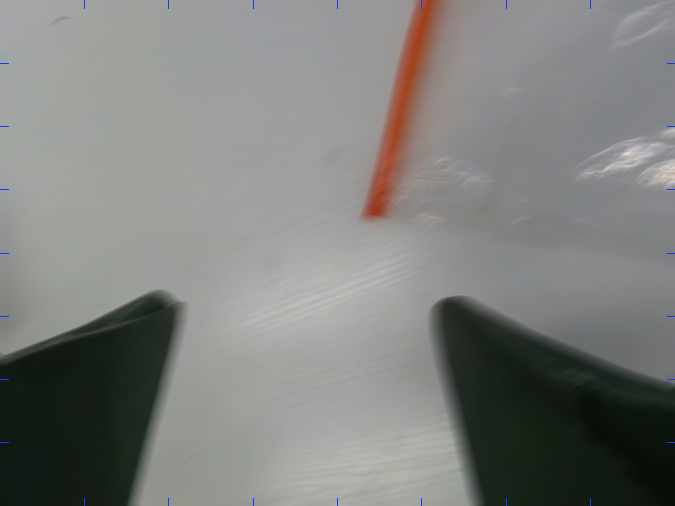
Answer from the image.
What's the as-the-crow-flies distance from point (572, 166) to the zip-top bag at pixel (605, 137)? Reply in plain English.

Roughly 29 mm in a straight line.

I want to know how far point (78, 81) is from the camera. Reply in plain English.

It's roughly 469 mm from the lens.

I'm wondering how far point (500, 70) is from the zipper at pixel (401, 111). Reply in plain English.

Best guess: 80 mm.

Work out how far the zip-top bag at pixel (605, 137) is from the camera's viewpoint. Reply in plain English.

About 334 mm from the camera.

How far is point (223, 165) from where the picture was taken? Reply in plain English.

411 mm or so.

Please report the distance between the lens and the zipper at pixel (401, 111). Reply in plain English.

371 mm, roughly.

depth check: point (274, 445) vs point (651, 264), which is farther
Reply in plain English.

Point (274, 445) sits farther back.

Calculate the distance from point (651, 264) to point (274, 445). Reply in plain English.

Straight line: 309 mm.

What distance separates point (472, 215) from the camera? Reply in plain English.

About 352 mm.

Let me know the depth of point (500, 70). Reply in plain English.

The camera is 358 mm from point (500, 70).

